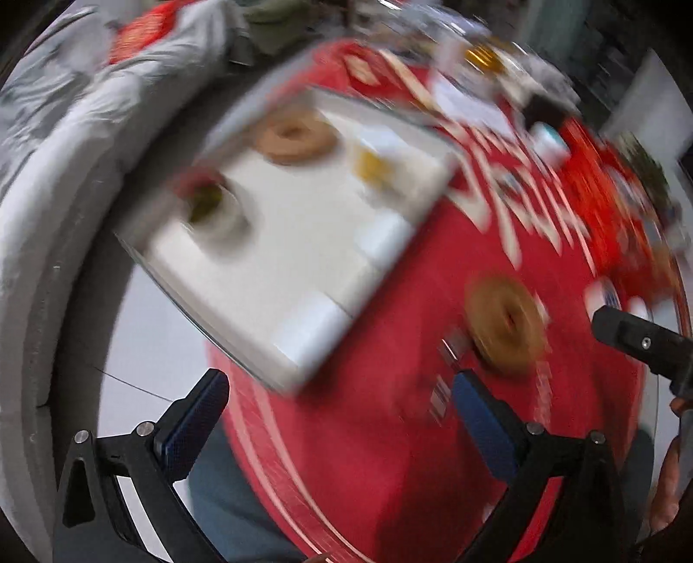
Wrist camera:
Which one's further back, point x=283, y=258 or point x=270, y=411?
Point x=283, y=258

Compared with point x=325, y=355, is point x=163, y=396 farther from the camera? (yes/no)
Yes

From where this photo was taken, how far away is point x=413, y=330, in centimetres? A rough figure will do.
19 cm

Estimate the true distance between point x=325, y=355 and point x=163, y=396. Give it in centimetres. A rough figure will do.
61 cm

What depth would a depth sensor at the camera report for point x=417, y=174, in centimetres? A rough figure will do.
24 cm

